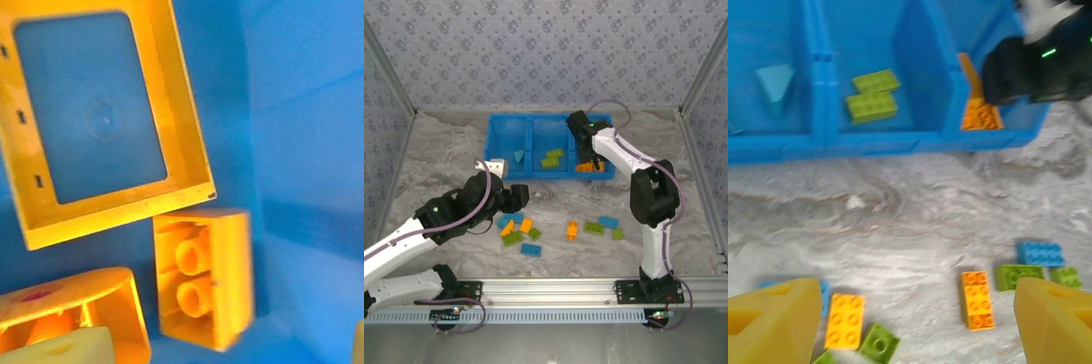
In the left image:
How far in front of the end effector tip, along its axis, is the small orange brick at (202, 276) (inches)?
2.3 in more.
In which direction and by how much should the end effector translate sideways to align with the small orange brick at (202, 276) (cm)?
Around 1.0 cm to the left.
